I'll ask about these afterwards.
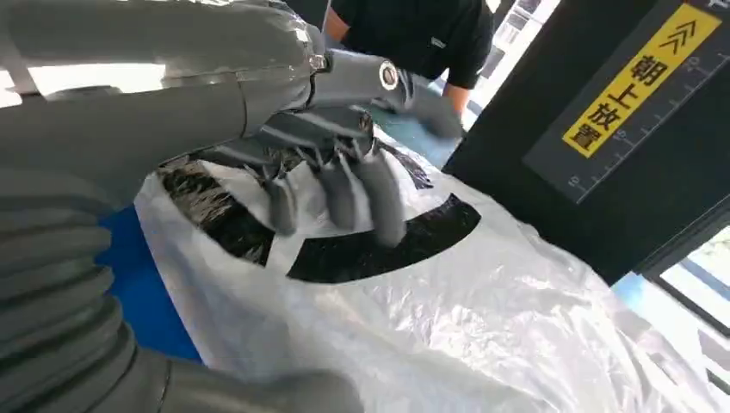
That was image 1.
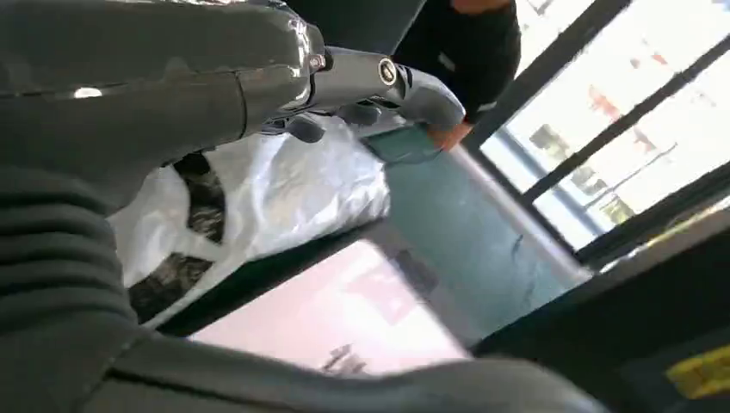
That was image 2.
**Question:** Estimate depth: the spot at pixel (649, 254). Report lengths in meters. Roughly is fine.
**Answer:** Approximately 0.23m.

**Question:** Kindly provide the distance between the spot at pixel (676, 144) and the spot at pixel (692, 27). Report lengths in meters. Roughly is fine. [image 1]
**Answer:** Approximately 0.06m.

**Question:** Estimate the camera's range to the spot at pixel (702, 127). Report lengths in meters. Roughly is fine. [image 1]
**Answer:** Approximately 0.20m.

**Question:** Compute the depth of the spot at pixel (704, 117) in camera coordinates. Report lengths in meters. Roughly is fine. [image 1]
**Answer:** Approximately 0.20m.

